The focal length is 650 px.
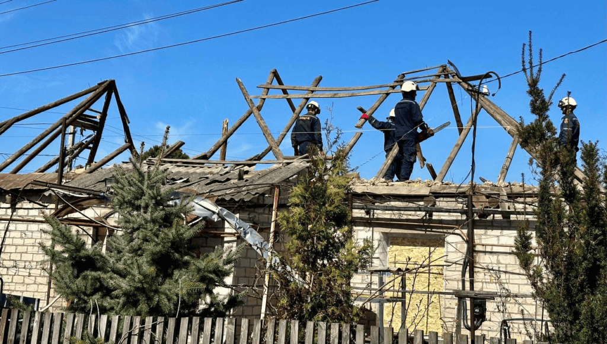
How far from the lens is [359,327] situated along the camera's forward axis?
234 inches

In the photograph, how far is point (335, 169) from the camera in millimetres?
6832

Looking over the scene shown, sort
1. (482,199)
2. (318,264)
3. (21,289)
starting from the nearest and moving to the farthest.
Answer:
(318,264) < (482,199) < (21,289)

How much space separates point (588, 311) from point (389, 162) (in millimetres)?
6170

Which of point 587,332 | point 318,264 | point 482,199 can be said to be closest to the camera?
point 587,332

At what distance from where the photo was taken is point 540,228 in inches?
237

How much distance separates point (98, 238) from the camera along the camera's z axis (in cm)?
1176

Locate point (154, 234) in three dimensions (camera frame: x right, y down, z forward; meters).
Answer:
(-1.56, 0.66, 6.83)

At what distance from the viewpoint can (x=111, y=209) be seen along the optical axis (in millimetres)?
11477

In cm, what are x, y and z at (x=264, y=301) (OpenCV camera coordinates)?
(-47, 157, 795)

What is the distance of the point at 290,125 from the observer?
13.2 meters

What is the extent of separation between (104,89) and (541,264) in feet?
32.3

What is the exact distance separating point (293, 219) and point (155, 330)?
174cm

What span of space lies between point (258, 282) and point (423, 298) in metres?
2.59

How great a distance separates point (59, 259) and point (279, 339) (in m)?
2.58

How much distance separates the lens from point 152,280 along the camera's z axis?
659 cm

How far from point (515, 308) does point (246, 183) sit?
173 inches

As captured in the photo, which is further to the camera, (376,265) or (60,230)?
(376,265)

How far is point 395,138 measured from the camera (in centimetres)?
1182

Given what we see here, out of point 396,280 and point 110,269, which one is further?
point 396,280

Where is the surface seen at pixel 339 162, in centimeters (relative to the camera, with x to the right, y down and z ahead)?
(38, -10, 686)

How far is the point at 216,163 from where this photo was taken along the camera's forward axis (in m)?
12.5

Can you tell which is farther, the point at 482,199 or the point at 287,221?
the point at 482,199
